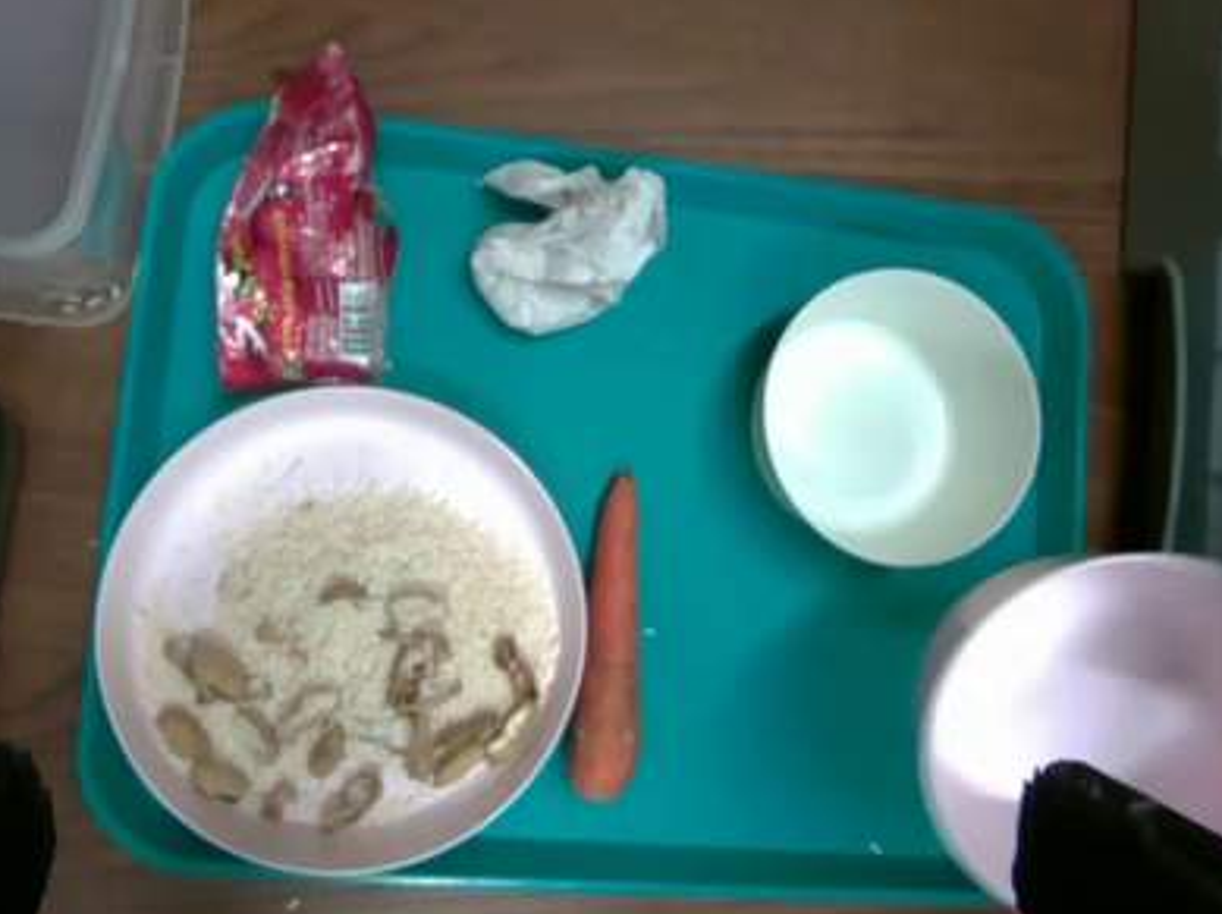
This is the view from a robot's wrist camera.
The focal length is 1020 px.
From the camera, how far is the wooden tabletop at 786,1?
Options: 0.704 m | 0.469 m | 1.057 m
0.469 m
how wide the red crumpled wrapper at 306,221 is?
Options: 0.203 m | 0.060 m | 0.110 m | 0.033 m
0.060 m
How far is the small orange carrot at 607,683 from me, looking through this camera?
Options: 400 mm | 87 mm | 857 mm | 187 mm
400 mm
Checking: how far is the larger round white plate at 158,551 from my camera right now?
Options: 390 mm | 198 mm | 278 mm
390 mm
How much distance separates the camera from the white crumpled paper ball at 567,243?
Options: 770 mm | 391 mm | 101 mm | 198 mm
391 mm
